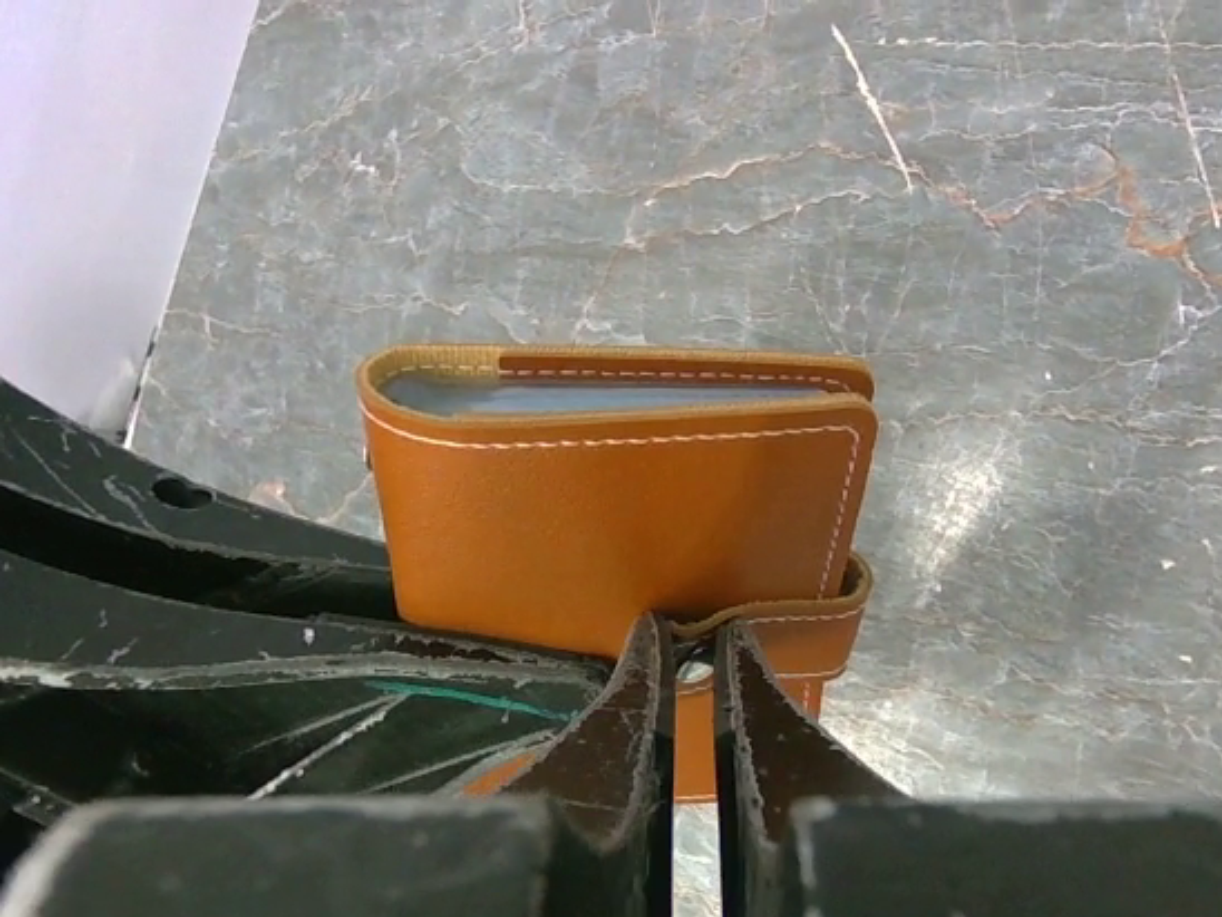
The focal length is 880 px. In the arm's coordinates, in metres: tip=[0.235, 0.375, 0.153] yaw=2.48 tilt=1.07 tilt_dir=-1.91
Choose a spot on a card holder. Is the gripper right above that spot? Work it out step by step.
Card holder: pixel (614, 505)
Going straight down, the gripper lands at: (923, 632)
Gap right in the picture ~ 0.001 m
Gap up in the picture ~ 0.020 m
Picture right, in the arm's axes = (cos(yaw), sin(yaw)) = (cos(2.48), sin(2.48)) = (-0.789, 0.614)
Picture up, in the arm's axes = (-sin(yaw), cos(yaw)) = (-0.614, -0.789)
Move = gap right * picture right + gap up * picture up = 0.001 * (-0.789, 0.614) + 0.020 * (-0.614, -0.789) = (-0.013, -0.015) m
Goal = tip + move = (0.235, 0.375) + (-0.013, -0.015) = (0.222, 0.360) m
Length of the move = sqrt((-0.013)**2 + (-0.015)**2) = 0.01985 m
Lined up (within 0.02 m)? 0.01985 < 0.02, so yes
